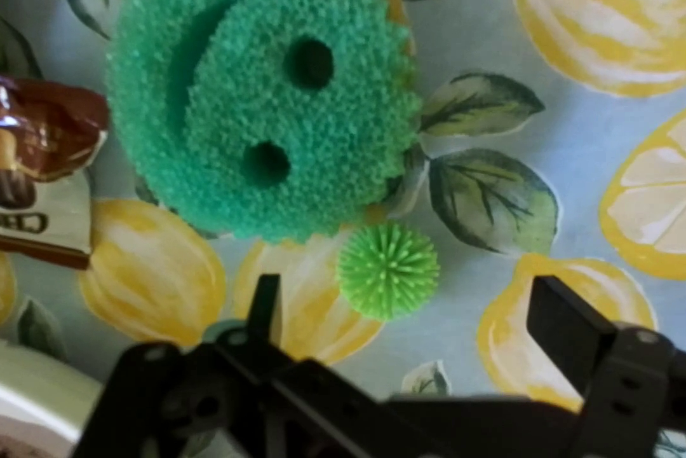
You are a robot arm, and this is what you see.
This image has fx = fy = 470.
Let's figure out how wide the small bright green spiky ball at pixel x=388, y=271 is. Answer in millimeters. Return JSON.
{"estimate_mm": 38}

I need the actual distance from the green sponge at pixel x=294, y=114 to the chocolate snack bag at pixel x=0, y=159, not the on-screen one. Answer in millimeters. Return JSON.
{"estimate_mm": 117}

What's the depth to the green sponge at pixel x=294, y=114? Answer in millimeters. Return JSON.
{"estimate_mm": 142}

